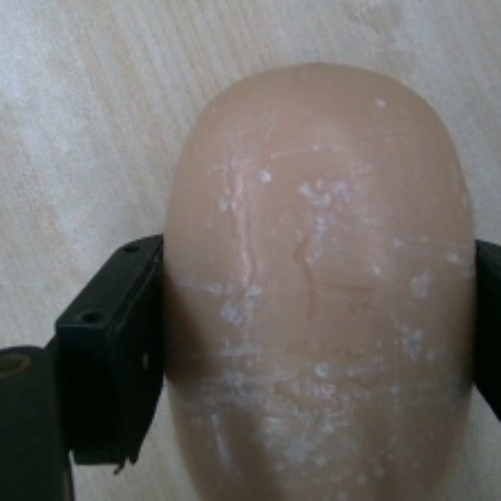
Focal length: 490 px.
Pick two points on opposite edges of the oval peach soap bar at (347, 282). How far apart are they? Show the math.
Actual size ≈ 4.9 cm
Edge pixels: (166, 282), (473, 282)
Size in pixels = 473 − 166 = 307 px
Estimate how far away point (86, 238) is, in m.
0.106
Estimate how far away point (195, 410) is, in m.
0.075
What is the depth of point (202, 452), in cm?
7.6
